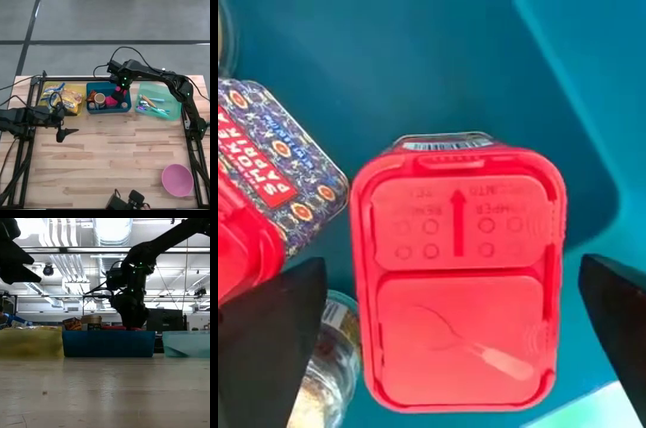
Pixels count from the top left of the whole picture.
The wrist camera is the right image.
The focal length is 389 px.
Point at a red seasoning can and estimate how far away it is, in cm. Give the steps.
Location: (458, 297)
Opposite edges: (355, 272), (560, 272)
Size in the image = 560 - 355 = 205 px
Real size ~ 4.8 cm
Depth = focal length * real size / size in the image = 389 * 4.8 / 205 = 9.1 cm
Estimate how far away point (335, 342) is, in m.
0.141
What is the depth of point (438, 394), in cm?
9.7
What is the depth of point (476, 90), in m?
0.162
